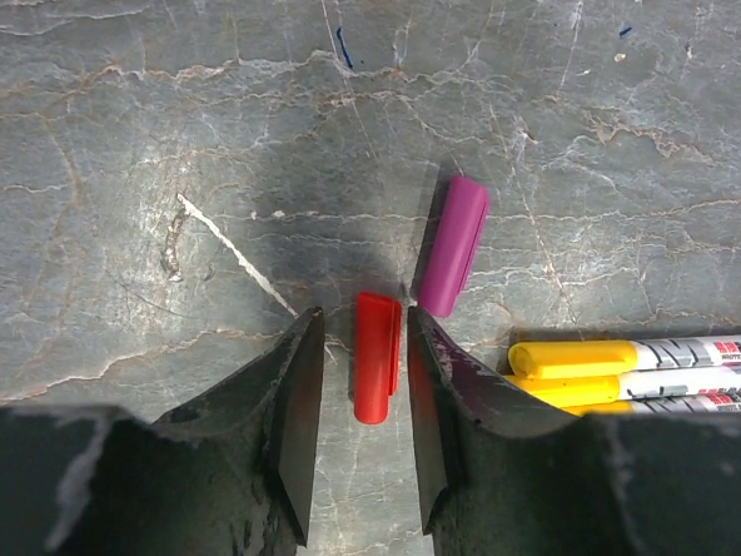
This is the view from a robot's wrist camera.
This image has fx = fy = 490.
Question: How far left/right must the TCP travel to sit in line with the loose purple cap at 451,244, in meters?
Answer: 0.026 to the right

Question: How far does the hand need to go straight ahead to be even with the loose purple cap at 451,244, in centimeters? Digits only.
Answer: 1.4

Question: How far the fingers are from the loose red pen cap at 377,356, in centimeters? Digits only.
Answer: 1.2

